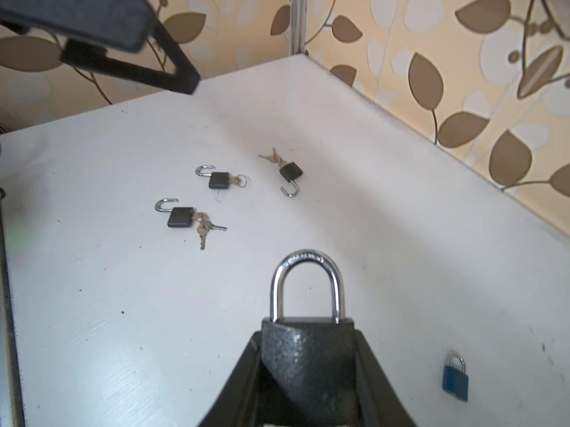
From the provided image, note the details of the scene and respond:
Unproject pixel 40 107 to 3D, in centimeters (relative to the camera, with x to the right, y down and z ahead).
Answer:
(-50.4, -20.7, 54.8)

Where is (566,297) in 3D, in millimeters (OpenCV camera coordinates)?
(414, 116, 313)

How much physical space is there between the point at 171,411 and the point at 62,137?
488mm

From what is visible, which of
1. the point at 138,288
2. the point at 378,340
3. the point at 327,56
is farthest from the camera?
the point at 327,56

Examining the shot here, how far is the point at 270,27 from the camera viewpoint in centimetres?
69.5

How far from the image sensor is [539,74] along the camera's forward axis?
33.9cm

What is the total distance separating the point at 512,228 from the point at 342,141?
0.340 meters

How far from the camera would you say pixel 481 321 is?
0.297 m

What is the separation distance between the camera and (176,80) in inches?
6.88

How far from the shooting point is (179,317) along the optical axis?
1.002 feet

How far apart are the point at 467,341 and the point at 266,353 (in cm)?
32.9

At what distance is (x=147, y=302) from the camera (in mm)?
316

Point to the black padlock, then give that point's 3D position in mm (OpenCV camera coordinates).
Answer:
(305, 355), at (7, 42, 76)

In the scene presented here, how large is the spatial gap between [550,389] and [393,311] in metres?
0.189

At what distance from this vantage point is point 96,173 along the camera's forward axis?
1.422ft

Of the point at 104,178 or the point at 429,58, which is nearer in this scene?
the point at 104,178

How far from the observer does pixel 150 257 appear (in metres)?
0.349

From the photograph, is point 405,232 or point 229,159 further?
point 229,159
